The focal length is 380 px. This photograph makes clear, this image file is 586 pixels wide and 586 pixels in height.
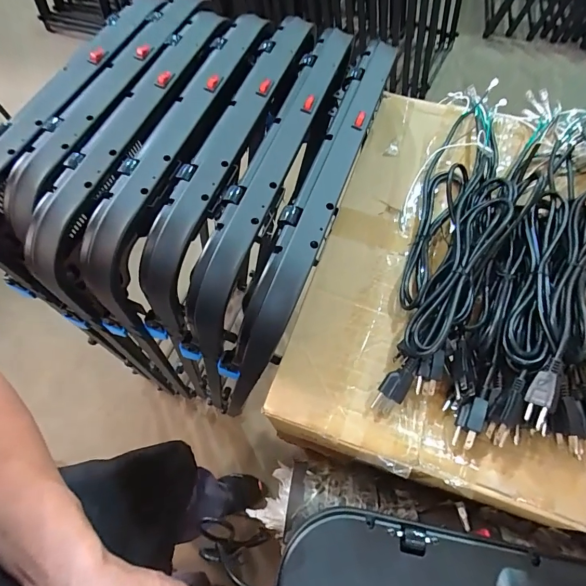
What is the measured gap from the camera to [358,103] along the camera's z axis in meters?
0.46

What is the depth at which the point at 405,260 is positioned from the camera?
507 millimetres

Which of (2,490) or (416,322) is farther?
(416,322)

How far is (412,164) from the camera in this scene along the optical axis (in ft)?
1.85

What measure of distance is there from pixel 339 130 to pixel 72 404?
53.89 inches

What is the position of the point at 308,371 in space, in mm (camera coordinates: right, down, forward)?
(18, 90, 443)

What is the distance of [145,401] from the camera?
1.41 metres

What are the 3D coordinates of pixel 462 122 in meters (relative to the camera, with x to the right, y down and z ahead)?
(0.259, -0.260, 0.584)

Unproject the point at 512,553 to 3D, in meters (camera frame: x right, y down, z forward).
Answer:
(0.217, 0.258, 0.379)

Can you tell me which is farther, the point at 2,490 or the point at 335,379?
the point at 335,379

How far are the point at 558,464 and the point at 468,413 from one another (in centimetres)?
10.5

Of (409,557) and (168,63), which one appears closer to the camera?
(409,557)

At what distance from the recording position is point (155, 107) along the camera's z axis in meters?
0.48

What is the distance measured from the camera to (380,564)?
1.234 feet

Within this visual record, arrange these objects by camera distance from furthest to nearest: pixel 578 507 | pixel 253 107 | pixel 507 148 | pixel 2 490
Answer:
pixel 507 148
pixel 253 107
pixel 578 507
pixel 2 490

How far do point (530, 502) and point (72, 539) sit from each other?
418 millimetres

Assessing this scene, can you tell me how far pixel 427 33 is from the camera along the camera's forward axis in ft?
5.87

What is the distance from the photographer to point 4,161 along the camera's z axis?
1.494 feet

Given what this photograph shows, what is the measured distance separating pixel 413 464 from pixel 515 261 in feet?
0.88

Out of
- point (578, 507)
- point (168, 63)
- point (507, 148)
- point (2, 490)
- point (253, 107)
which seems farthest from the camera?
point (507, 148)

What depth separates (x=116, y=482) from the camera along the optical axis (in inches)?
22.59

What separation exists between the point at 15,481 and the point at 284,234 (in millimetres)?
317

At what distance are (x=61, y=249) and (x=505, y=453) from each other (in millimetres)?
592
